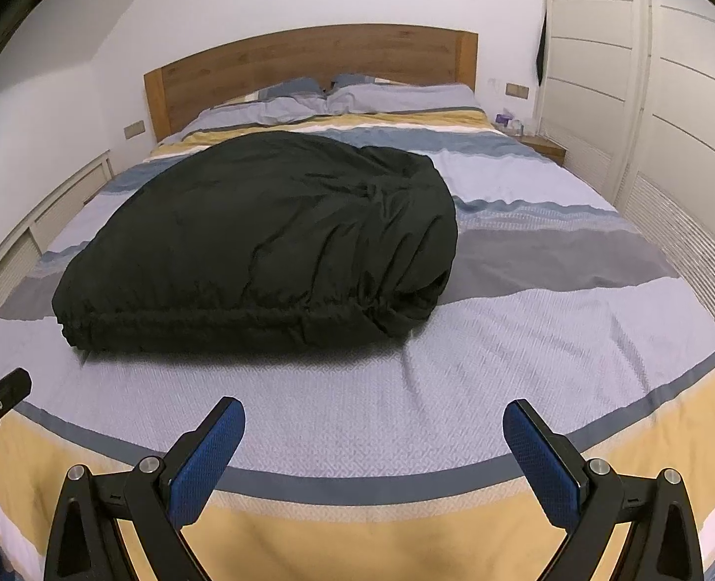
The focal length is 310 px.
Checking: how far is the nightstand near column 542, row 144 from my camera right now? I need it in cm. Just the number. 128.3
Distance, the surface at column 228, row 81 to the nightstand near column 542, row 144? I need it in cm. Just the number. 169.2
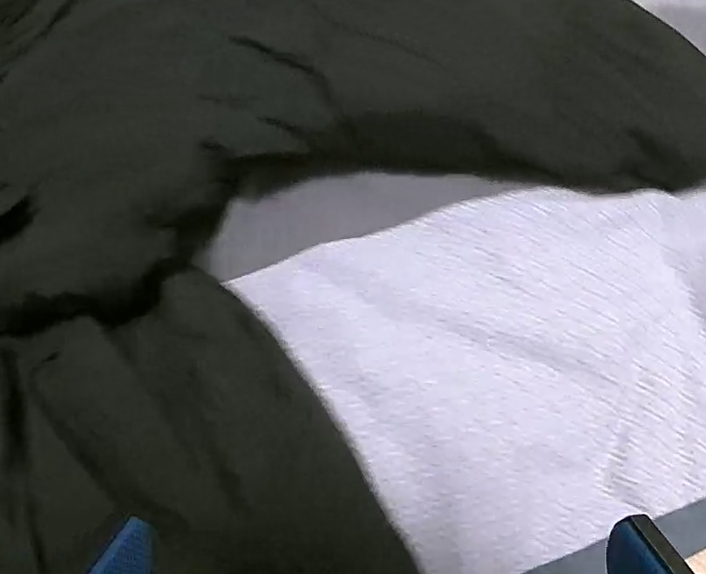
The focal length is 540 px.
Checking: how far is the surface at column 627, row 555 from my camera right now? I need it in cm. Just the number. 9.0
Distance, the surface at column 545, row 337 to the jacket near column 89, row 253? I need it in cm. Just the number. 21.6
